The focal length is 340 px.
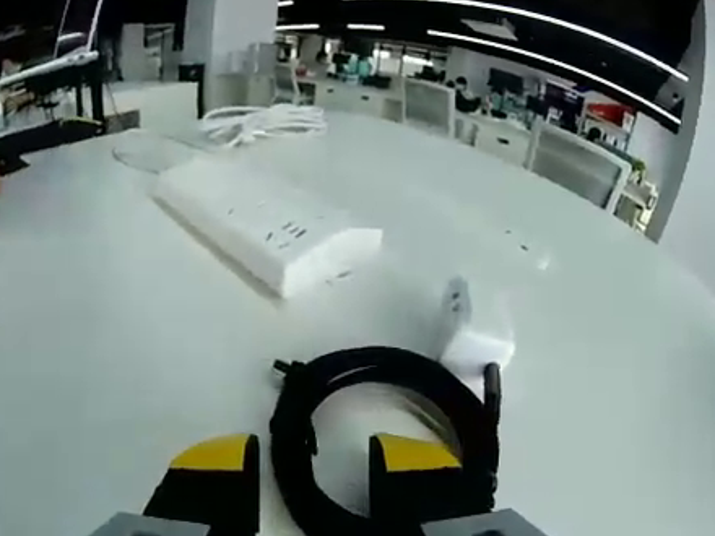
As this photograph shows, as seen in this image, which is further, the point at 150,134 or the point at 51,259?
the point at 150,134

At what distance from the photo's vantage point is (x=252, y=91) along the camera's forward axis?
3.441m

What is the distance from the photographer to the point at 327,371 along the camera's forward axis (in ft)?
0.453

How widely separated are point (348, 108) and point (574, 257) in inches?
104.79

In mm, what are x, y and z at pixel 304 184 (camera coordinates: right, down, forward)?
(-56, -92, 368)

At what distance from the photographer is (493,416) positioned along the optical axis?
124 mm

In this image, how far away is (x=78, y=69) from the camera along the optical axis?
0.493 metres

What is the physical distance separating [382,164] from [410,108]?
2.022 meters

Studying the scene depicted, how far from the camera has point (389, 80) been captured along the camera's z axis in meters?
3.711

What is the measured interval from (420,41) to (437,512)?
230.12 inches

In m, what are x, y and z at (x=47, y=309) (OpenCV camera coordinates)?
(-0.185, 0.022, 0.144)

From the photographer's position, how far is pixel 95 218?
0.242m

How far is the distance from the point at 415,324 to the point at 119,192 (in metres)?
0.316

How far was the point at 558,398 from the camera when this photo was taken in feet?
0.545

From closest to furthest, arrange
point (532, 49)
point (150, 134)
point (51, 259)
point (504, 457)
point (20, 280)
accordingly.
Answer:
point (504, 457) → point (20, 280) → point (51, 259) → point (150, 134) → point (532, 49)

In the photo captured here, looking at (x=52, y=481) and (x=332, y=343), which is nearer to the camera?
(x=52, y=481)

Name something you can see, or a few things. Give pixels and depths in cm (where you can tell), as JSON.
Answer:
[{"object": "charger", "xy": [475, 328], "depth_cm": 14.9}, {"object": "power strip", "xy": [265, 221], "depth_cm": 21.7}, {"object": "coiled black cable", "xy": [298, 458]}]

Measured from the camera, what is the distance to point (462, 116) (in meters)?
2.267
